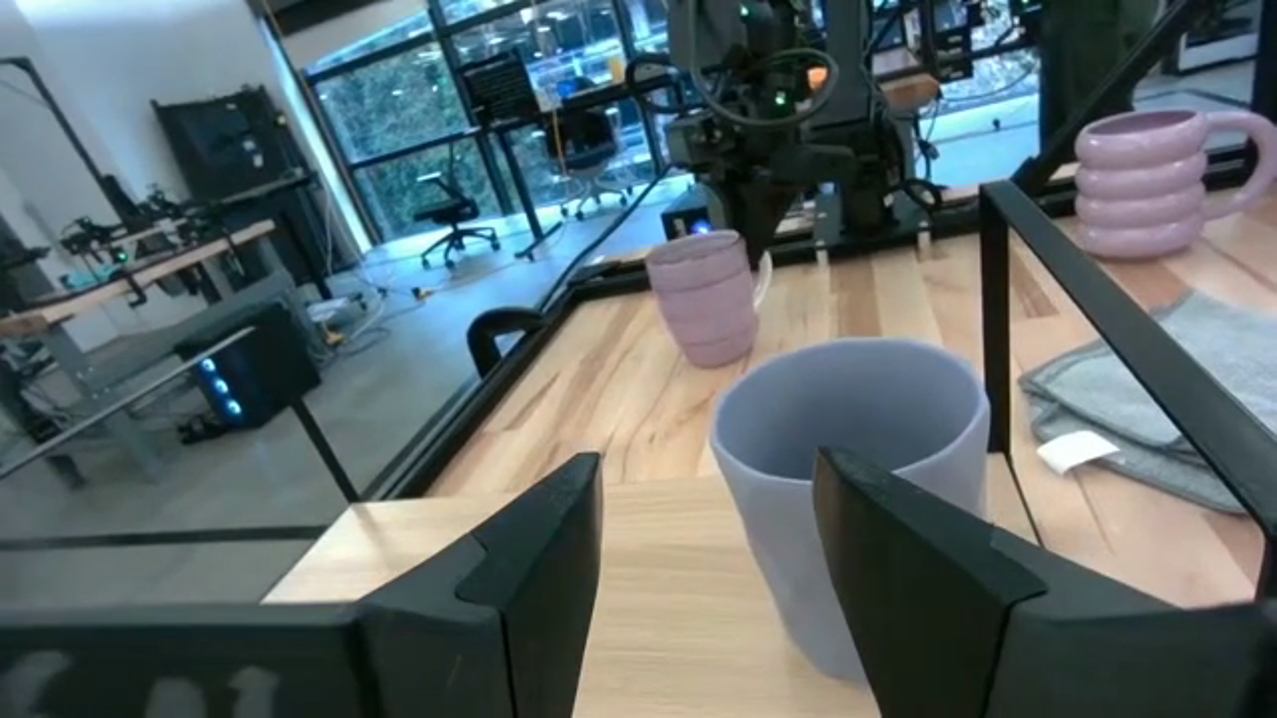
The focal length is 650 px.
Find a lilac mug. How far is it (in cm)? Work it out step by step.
Position in the image: (1146, 208)
Opposite edges: (1176, 110), (1176, 250)
Size in the image = 250 − 110 = 140 px
Physical size ≈ 11.4 cm
Depth = focal length × physical size ÷ size in the image = 650 × 11.4 ÷ 140 = 52.9 cm
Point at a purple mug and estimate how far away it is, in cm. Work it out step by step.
Position in the image: (707, 292)
Opposite edges: (698, 236), (739, 357)
Size in the image = √((739 − 698)² + (357 − 236)²) = 128 px
Physical size ≈ 11.5 cm
Depth = focal length × physical size ÷ size in the image = 650 × 11.5 ÷ 128 = 58.4 cm
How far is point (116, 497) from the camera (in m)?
2.868
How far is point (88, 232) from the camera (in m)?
3.286
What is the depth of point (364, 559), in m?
0.389
